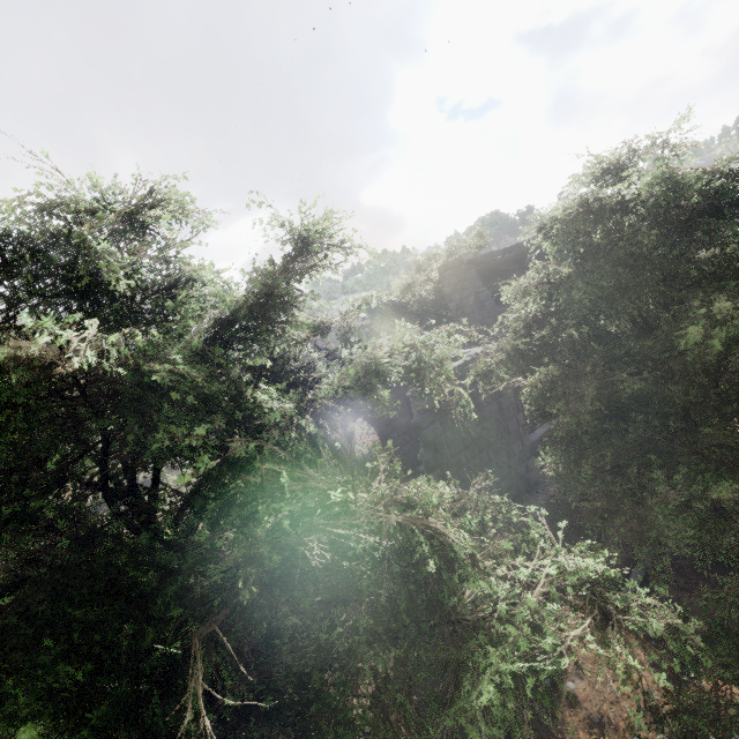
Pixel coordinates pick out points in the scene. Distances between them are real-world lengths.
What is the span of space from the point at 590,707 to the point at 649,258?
741cm

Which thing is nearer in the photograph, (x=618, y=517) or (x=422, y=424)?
(x=618, y=517)

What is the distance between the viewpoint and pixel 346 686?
10.2ft

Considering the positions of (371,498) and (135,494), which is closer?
(371,498)

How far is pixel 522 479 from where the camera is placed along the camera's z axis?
12.7 meters

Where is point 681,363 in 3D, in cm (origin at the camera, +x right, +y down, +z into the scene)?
(469, -10, 555)

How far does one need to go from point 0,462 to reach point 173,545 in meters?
1.70

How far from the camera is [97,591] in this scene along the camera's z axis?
309cm

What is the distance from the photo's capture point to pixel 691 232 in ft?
17.2

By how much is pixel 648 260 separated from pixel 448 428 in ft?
21.5

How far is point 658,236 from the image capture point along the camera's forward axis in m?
4.94

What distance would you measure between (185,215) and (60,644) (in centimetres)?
403

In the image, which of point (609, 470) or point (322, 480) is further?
point (609, 470)

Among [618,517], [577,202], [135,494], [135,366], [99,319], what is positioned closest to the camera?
[135,366]

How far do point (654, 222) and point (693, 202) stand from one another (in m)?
0.60

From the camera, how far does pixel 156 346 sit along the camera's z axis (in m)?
3.20

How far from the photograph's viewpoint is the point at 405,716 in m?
2.81

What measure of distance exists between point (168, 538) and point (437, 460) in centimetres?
821

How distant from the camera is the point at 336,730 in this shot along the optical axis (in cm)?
326

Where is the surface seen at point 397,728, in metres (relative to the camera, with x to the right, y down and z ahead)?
(0.30, 3.80, 3.91)

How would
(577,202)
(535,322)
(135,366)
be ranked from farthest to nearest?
(535,322) > (577,202) > (135,366)

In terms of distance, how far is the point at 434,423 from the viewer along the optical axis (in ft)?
35.0

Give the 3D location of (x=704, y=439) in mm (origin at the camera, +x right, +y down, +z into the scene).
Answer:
(4422, 921, 4871)
